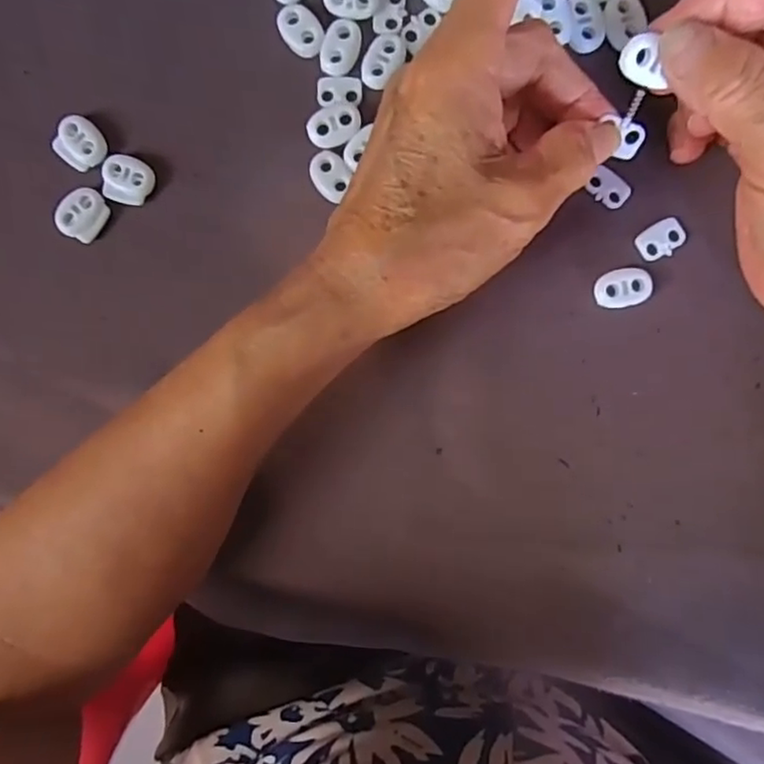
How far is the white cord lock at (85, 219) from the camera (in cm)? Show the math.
Edge pixels: (97, 191), (67, 237)
Real size ≈ 2.3 cm
Size in the image = sqrt((97 - 67)^2 + (237 - 191)^2) = 55 px
Focal length ≈ 620 px
Depth = focal length * real size / size in the image = 620 * 2.3 / 55 = 25.9 cm
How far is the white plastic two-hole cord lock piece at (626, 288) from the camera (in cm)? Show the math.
Edge pixels: (593, 294), (653, 282)
Real size ≈ 2.5 cm
Size in the image = sqrt((653 - 593)^2 + (294 - 282)^2) = 61 px
Depth = focal length * real size / size in the image = 620 * 2.5 / 61 = 25.4 cm
